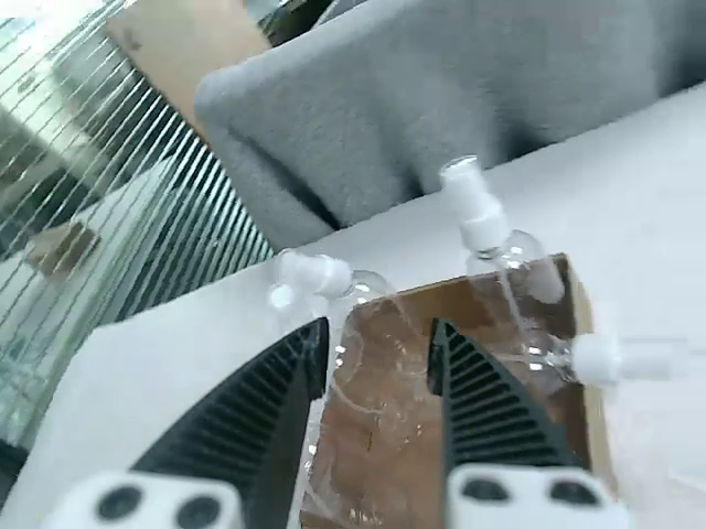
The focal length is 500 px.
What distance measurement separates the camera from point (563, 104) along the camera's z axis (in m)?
0.437

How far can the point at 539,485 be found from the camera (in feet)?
0.247

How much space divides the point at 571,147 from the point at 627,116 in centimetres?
4.9

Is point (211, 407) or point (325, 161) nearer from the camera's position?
point (211, 407)

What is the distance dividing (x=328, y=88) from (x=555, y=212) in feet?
0.750

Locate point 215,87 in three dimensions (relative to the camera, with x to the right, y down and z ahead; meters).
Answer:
(-0.142, -0.172, 0.482)

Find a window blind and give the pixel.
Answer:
[98,209]

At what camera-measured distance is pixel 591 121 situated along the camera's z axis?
1.453 feet

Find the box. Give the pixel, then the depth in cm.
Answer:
(424, 297), 35.2 cm

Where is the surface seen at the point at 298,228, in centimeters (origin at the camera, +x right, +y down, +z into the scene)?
(-7.5, -4.2, 57.7)

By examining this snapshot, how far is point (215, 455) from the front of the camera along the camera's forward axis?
0.288 feet

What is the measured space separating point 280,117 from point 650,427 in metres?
0.399

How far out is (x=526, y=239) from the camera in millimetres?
262

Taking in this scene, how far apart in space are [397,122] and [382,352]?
23.7cm

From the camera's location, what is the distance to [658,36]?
0.398 meters

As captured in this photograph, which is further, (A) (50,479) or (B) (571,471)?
(A) (50,479)

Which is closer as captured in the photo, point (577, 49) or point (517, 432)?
point (517, 432)

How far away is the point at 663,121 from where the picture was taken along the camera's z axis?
15.34 inches

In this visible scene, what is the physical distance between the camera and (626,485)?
0.804 ft

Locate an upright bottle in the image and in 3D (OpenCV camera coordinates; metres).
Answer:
[478,220], at (0.056, -0.021, 0.240)
